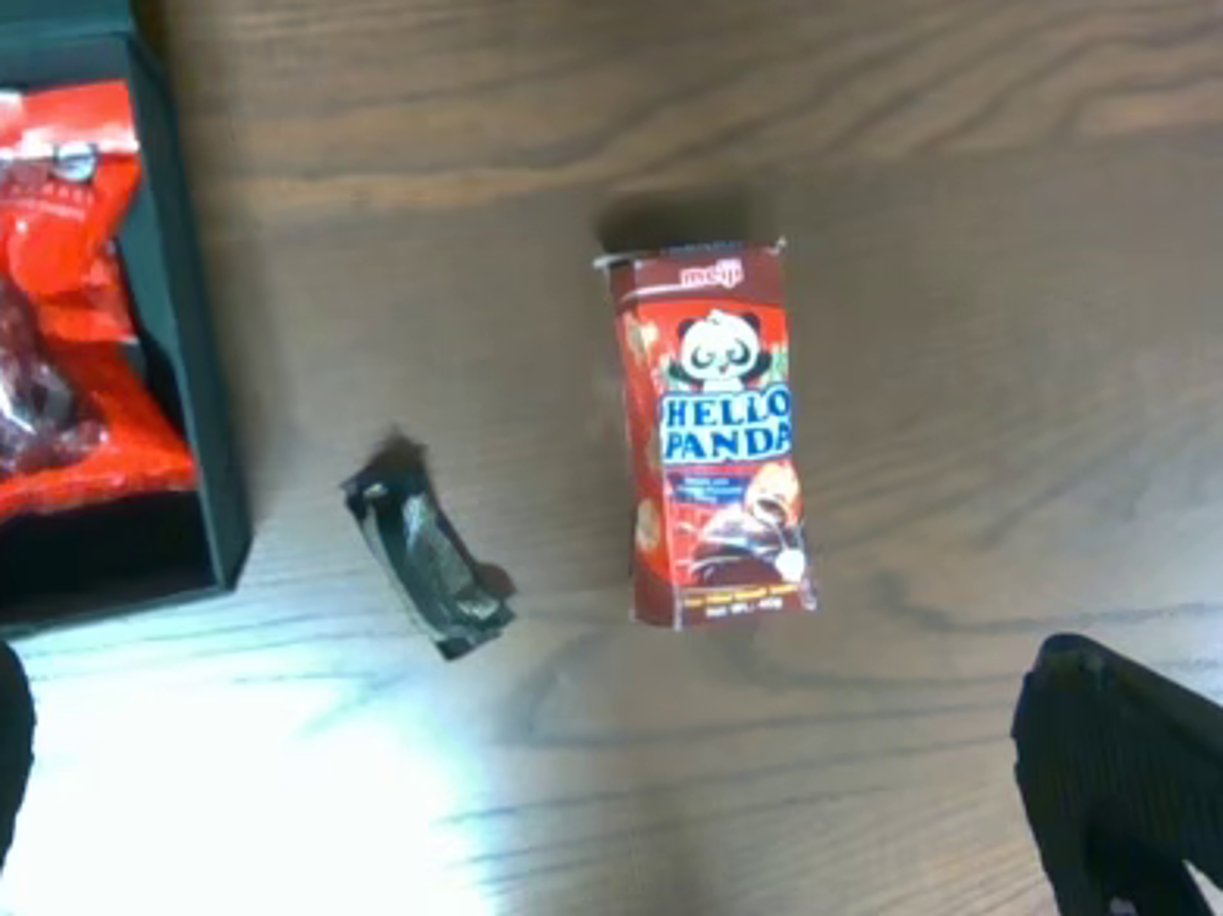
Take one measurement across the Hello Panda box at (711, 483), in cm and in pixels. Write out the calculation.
Physical size ≈ 14.2 cm
Endpoints: (689, 246), (725, 620)
Size in the image = sqrt((725 - 689)^2 + (620 - 246)^2) = 376 px
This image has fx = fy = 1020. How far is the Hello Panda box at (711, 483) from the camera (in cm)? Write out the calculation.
Distance from the camera = focal length * physical size / size in the image = 1020 * 14.2 / 376 = 38.5 cm
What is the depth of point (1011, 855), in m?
0.46
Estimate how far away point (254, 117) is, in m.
0.40
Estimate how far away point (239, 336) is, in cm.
39.7
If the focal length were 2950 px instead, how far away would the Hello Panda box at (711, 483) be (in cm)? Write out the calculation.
Distance from the camera = focal length * physical size / size in the image = 2950 * 14.2 / 376 = 111.4 cm
